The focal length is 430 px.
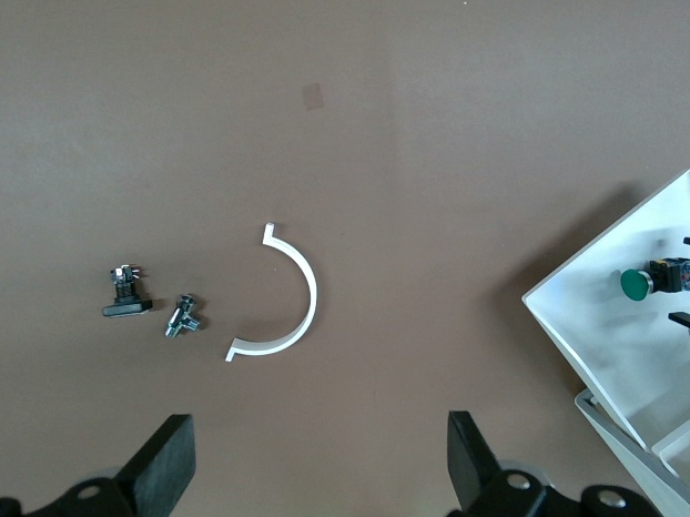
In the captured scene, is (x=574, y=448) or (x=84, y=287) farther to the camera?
(x=574, y=448)

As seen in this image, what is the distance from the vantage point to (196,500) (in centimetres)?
64.8

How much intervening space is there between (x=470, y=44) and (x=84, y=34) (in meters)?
0.464

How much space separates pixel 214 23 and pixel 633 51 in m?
0.522

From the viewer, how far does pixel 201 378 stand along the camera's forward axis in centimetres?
60.7

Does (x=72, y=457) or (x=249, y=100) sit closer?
(x=249, y=100)

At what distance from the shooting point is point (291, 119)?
53.8 centimetres

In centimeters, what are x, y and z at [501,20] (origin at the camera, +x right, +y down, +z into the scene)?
(19.3, -29.2, 52.2)

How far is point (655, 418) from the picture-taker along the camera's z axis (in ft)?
1.759

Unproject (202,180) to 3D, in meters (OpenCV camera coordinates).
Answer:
(-0.182, -0.100, 0.551)

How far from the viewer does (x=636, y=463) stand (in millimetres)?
534

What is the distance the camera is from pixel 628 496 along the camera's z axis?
0.093 meters

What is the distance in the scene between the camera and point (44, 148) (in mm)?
536

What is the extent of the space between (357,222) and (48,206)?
39.7cm

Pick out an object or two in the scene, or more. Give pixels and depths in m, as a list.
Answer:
- button (642,283): 0.503 m
- drawer (598,332): 0.555 m

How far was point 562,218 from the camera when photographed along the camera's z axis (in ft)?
1.897

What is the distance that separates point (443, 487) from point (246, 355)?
368 millimetres

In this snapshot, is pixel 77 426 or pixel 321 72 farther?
pixel 77 426
